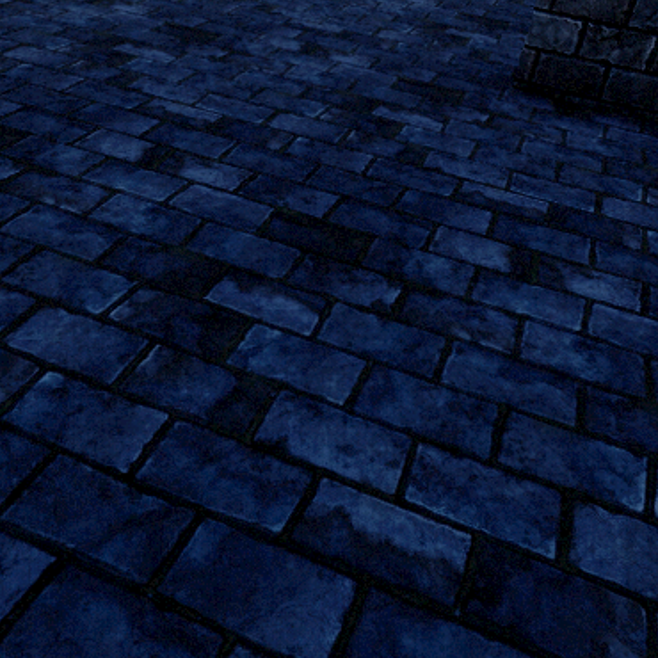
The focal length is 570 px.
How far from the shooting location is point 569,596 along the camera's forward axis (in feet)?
3.83

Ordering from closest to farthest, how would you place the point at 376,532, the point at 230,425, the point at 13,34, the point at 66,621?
the point at 66,621 < the point at 376,532 < the point at 230,425 < the point at 13,34

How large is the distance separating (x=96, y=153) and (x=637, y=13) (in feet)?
8.54

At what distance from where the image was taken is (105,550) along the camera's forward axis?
3.93 feet

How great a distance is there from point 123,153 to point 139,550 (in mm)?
1652

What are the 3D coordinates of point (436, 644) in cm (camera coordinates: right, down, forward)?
(21, 59, 110)

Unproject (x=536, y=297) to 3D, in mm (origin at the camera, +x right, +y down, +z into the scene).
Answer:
(681, -106, 1820)

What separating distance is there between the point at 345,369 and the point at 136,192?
1.11 metres

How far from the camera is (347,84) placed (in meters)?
2.96

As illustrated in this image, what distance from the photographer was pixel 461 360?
1610 millimetres

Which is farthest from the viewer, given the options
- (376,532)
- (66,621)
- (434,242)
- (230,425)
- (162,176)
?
(162,176)

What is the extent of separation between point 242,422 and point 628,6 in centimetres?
274

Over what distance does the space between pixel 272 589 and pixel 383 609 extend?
0.22 meters

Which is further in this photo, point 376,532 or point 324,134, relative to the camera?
point 324,134

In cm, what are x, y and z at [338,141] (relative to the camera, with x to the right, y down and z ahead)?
(5, -84, 250)

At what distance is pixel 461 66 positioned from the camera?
3.27m

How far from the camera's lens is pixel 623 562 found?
1221 millimetres

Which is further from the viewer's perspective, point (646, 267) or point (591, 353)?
point (646, 267)

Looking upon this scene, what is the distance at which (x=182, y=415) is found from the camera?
1434mm

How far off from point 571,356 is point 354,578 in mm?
913

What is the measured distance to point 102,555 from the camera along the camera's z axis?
3.91ft

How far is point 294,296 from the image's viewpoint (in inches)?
69.3

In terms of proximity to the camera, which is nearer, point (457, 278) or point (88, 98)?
point (457, 278)
